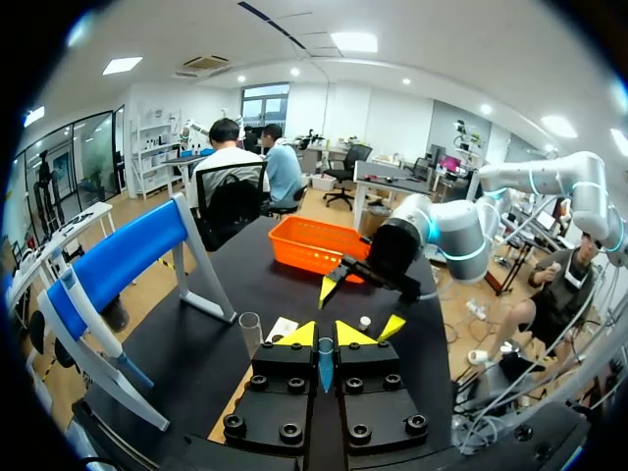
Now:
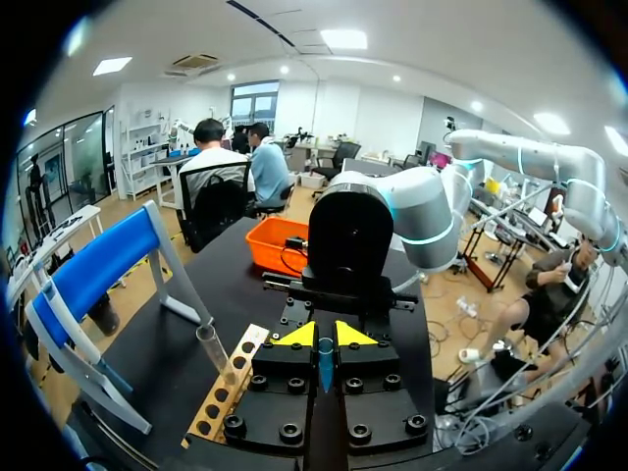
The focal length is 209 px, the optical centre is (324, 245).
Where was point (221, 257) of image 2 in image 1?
[241, 254]
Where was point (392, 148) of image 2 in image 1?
[402, 151]
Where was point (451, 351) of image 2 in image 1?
[461, 353]
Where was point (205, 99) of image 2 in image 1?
[216, 100]
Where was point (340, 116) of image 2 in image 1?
[350, 118]
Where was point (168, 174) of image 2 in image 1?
[178, 174]
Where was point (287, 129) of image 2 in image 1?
[298, 131]
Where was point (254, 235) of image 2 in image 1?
[276, 233]
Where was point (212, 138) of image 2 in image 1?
[228, 138]
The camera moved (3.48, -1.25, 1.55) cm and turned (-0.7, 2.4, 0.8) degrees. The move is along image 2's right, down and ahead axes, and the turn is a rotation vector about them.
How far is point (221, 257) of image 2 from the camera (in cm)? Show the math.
In image 1: (241, 254)
Lens distortion: too large to triangulate
Depth ≈ 58.1 cm
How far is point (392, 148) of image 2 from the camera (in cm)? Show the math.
In image 1: (402, 151)
Lens distortion: too large to triangulate
Depth ≈ 450.0 cm
